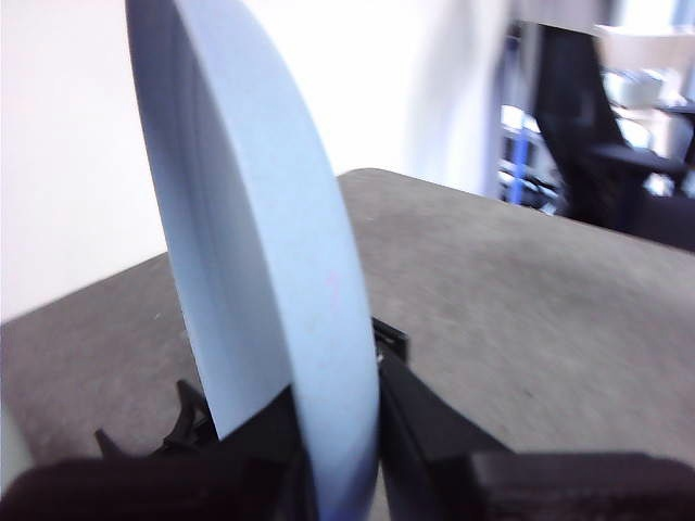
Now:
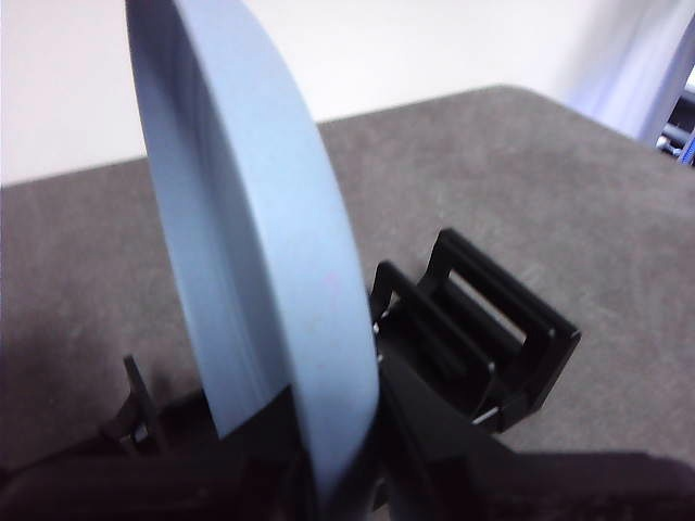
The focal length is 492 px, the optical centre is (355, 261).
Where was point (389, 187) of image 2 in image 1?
hidden
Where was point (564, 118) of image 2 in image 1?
[405, 185]
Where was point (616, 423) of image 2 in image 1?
[459, 394]
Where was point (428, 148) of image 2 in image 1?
hidden
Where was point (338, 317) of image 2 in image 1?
moved
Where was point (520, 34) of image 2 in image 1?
[357, 129]
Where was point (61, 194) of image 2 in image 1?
[2, 343]
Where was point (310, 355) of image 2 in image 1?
moved
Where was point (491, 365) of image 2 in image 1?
hidden
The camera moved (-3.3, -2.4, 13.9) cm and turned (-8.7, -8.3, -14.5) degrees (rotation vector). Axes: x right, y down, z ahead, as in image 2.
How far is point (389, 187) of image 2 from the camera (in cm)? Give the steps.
In image 1: hidden, so can't triangulate
Estimated depth ~ 53.9 cm
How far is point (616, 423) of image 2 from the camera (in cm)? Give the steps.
In image 1: (459, 394)
Lens distortion: small
With the camera's turn undone = (459, 394) rotated by (8.7, 8.3, 14.5) degrees = (503, 351)
Disparity in x = 503 - 616 = -113 px
Pixels from centre = 503 - 355 = 148 px
Depth = (focal length * move right - pixels from centre * move ahead) / disparity = (492 * (-3.3) - 148 * 13.9) / (-113) = (-1623.6 - 2057.2) / (-113) = -3680.8 / (-113) = 32.6 cm
